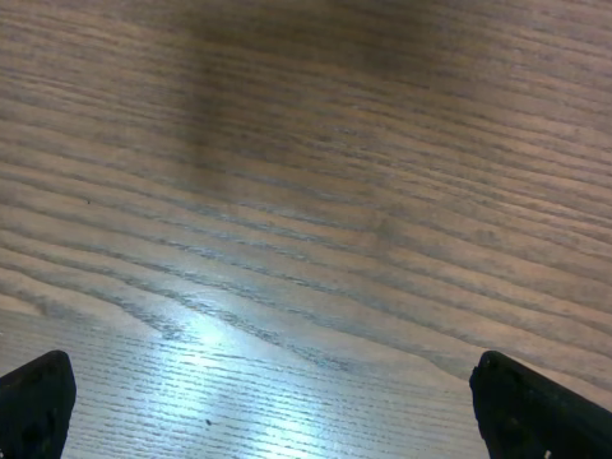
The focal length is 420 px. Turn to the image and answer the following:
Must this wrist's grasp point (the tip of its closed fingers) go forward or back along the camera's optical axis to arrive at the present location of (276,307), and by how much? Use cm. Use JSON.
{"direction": "forward", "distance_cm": 10.6}

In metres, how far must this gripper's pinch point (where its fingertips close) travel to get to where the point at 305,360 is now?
0.115

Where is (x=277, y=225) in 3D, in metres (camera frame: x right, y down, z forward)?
(-0.014, -0.002, 0.196)

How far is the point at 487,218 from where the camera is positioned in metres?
0.204

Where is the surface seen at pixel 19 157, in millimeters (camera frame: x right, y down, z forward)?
(-134, -34, 181)

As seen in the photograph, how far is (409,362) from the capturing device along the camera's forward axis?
210mm

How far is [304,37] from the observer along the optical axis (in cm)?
18.6

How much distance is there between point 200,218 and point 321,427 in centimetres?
12.2

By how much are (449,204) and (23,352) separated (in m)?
0.220

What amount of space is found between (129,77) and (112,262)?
3.40 inches

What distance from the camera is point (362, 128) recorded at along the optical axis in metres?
0.193

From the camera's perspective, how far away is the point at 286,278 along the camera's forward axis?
199mm

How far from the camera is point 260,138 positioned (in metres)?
0.190

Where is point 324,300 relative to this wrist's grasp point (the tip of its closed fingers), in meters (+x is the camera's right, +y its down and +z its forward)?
(0.018, 0.001, 0.108)

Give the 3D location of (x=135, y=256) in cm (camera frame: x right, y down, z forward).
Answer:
(-8.2, 1.3, 19.2)

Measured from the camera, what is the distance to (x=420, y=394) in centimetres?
21.3

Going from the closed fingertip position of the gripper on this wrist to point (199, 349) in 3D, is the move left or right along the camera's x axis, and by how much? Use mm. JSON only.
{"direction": "left", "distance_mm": 43}

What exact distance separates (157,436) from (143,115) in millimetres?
160

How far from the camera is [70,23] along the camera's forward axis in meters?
0.176

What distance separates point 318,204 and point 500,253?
0.091 m

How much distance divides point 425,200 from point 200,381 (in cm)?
14.0

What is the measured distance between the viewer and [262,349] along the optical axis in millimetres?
203
